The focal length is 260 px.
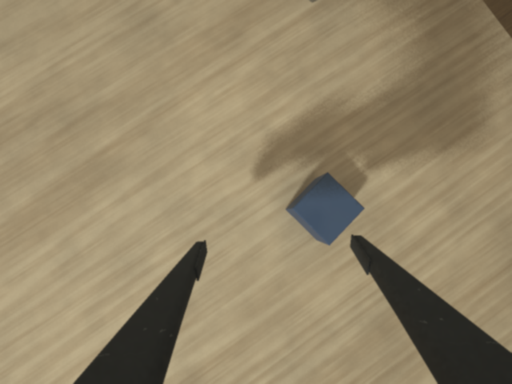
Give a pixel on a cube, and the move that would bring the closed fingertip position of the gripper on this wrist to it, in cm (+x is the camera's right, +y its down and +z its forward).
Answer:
(325, 209), offset (4.0, -1.8, 4.1)

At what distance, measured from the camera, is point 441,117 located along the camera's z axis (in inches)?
9.98

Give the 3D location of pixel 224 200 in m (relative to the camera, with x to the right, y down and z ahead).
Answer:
(-0.029, 0.008, 0.242)

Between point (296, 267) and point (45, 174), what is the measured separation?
0.24 m

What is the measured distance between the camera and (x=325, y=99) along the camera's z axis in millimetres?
252

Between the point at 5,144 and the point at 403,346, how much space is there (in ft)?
1.33

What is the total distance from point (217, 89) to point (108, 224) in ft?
0.53

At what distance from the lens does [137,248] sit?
0.24 meters

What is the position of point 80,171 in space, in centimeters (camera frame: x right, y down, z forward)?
(-16.0, -1.9, 24.0)

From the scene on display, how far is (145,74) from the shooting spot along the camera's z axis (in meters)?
0.25

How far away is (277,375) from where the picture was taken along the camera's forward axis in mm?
231

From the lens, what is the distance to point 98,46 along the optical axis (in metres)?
0.25

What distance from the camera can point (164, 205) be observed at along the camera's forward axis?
24.0 cm

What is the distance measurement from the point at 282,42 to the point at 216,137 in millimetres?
113

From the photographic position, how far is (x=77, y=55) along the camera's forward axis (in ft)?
0.82
